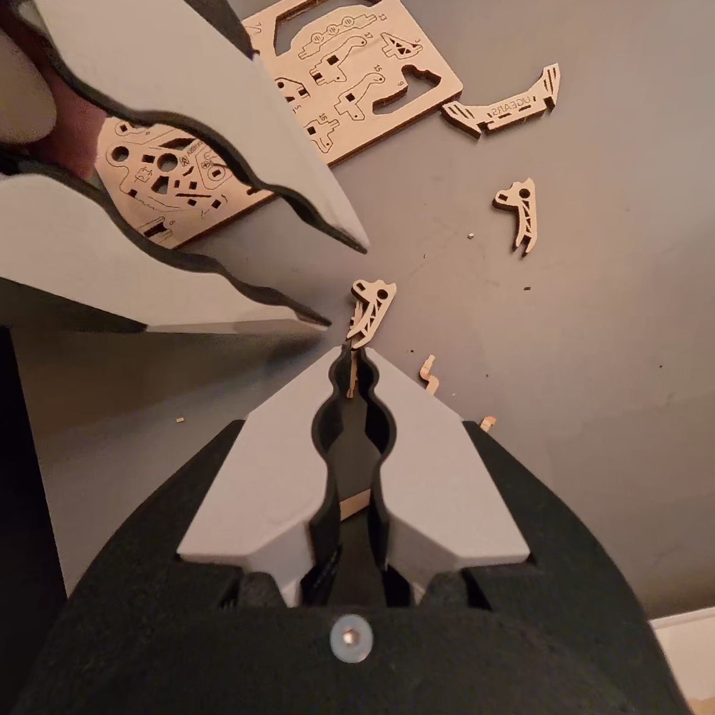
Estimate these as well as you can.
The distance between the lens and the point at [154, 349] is 6.3 inches.
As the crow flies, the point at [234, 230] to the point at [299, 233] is 1.2 inches.
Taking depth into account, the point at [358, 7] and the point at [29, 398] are 9.4 inches apart.
